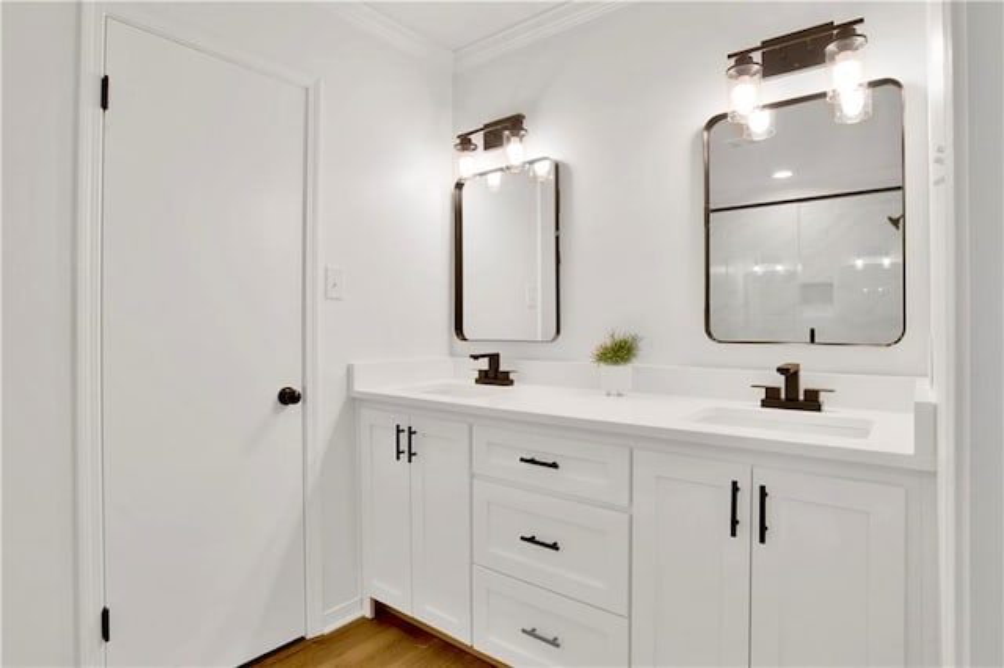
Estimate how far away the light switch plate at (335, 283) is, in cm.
216.2
